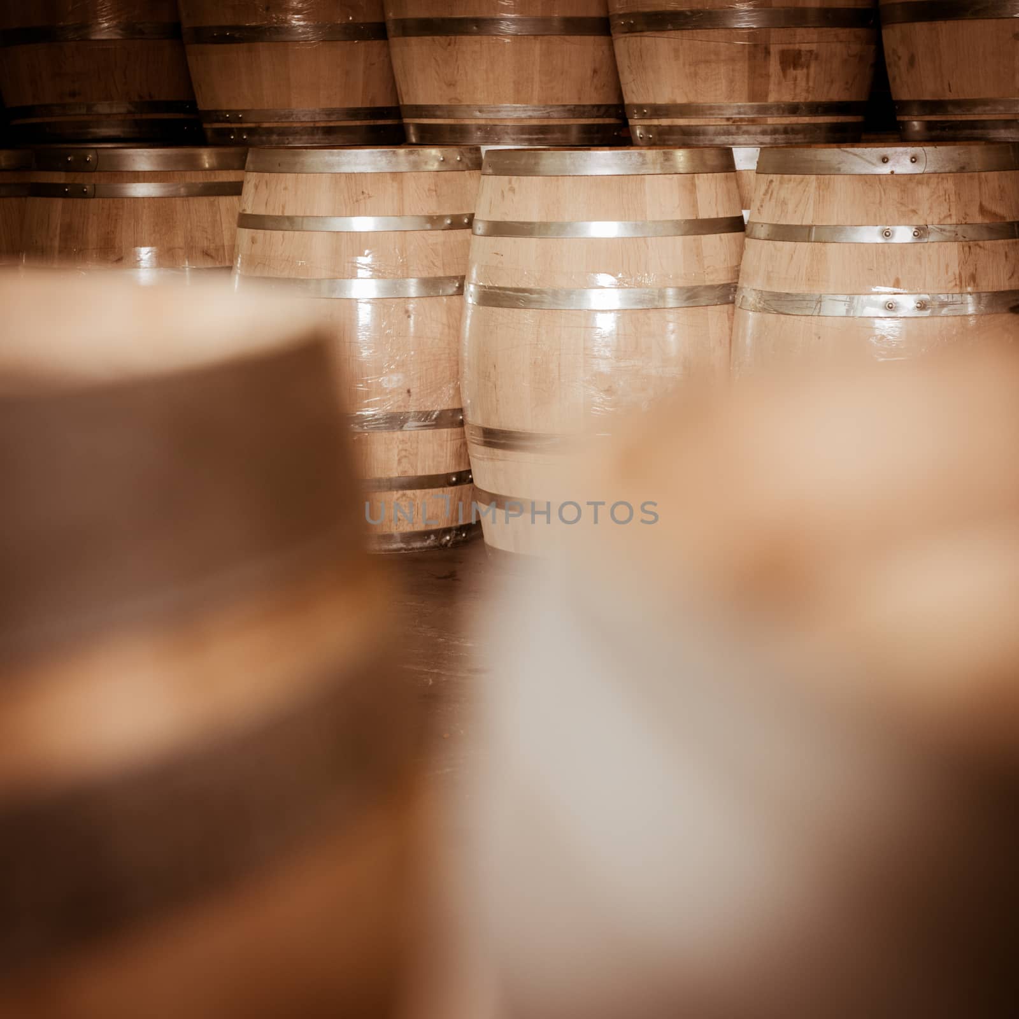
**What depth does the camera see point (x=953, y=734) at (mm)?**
2519

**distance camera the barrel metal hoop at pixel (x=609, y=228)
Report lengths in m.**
4.863

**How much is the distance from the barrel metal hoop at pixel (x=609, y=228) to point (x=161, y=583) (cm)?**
291.4

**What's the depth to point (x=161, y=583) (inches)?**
82.6

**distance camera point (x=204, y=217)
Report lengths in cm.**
580.7

